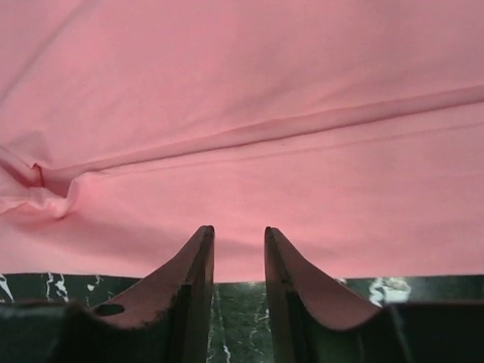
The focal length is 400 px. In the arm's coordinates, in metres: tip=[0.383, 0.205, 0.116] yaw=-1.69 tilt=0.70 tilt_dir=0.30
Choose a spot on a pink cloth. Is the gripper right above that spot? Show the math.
Pink cloth: at (351, 95)
Going straight down, the gripper lands at: (292, 178)
Error right in the image ≈ 0.032 m
Error up in the image ≈ 0.049 m
Image right, in the arm's axes = (cos(yaw), sin(yaw)) = (cos(-1.69), sin(-1.69)) = (-0.119, -0.993)
Image up, in the arm's axes = (-sin(yaw), cos(yaw)) = (0.993, -0.119)
Move = error right × image right + error up × image up = 0.032 × (-0.119, -0.993) + 0.049 × (0.993, -0.119) = (0.045, -0.038) m
Target = tip + move = (0.383, 0.205) + (0.045, -0.038) = (0.428, 0.167) m
Length of the move = √(0.045² + (-0.038)²) = 0.059 m
Lined up (within 0.02 m)? 0.059 ≥ 0.02, so no
